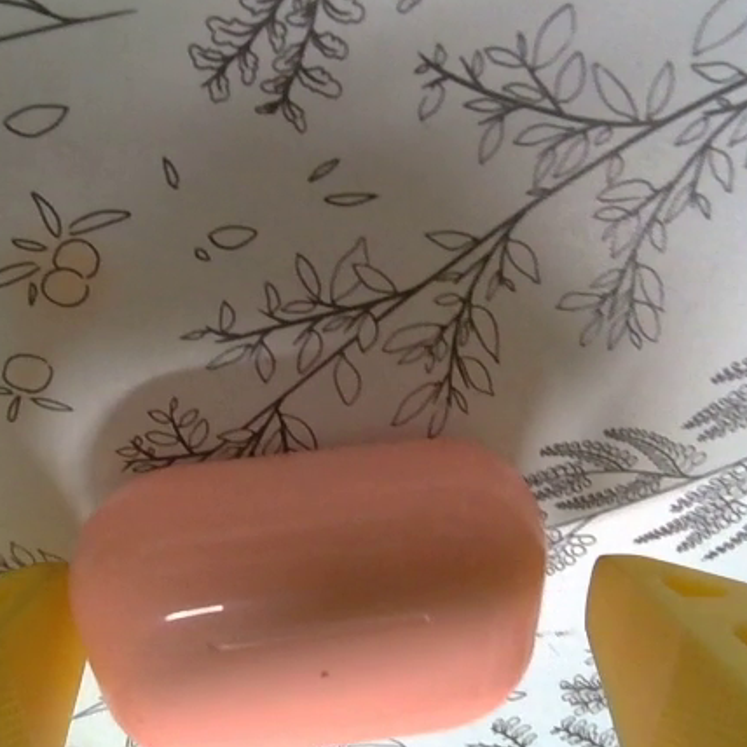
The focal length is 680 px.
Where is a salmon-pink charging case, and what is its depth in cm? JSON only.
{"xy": [278, 604], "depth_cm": 7.2}
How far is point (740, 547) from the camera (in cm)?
11.0
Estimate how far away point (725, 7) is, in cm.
7.2
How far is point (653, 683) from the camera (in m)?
0.076
